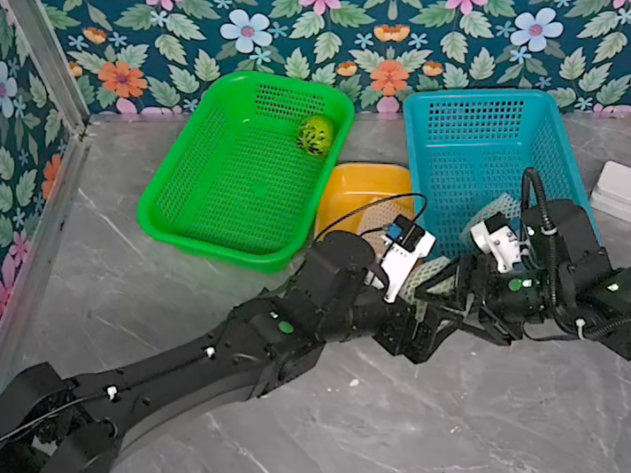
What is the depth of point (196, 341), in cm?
56.2
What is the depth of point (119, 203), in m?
1.110
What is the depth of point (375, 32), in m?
1.129
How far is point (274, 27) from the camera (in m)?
1.112
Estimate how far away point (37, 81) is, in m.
1.144
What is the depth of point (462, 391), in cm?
89.9
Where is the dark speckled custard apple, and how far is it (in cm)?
(314, 136), 111.1 cm
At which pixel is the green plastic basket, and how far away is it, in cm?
(239, 187), 111.7 cm
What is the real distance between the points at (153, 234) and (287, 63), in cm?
39.7
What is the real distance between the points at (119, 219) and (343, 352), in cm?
45.0
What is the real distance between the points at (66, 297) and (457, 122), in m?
0.702
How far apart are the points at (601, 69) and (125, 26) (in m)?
0.851
